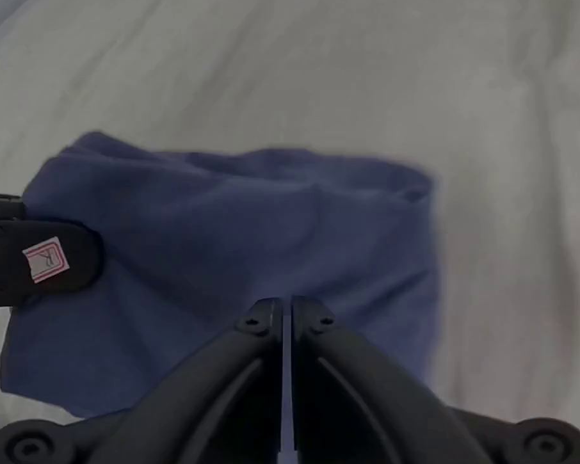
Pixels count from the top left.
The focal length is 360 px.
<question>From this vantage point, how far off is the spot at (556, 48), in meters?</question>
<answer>approximately 0.220 meters</answer>
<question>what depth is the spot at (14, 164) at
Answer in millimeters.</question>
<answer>approximately 363 millimeters</answer>
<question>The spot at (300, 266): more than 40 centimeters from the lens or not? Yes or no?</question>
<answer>no</answer>
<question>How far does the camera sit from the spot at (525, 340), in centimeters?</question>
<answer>approximately 16.7 centimeters</answer>
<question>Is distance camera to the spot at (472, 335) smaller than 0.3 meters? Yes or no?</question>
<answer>yes</answer>
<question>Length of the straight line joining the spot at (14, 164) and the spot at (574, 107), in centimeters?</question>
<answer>approximately 57.5 centimeters</answer>
